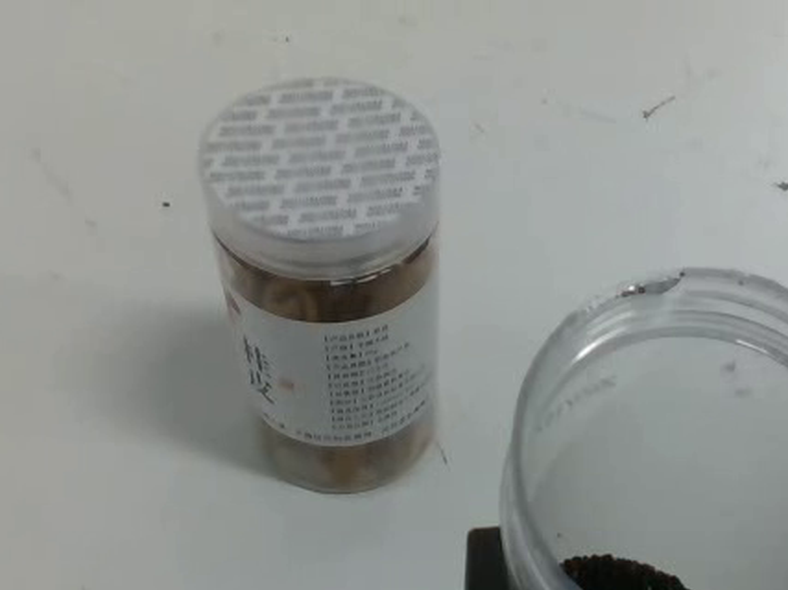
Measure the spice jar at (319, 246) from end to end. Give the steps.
Real span ≈ 13.0 cm
Opposite edges: (319, 80), (319, 489)
Span in the image = 489 - 80 = 409 px
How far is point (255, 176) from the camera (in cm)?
28.9
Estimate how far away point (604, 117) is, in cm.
49.5
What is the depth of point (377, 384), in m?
0.330
